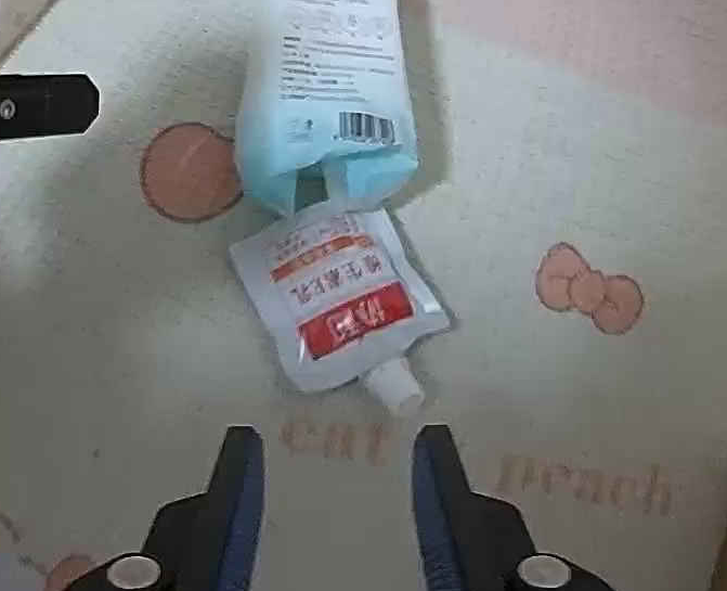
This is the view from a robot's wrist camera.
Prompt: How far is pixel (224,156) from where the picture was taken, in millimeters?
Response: 307 mm

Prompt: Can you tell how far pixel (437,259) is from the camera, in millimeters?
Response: 300 mm

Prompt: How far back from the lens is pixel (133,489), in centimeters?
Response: 24.8 cm

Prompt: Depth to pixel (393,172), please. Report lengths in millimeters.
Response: 287 mm

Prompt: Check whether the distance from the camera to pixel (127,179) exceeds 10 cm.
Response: yep

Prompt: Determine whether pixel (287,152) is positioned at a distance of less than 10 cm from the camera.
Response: nope

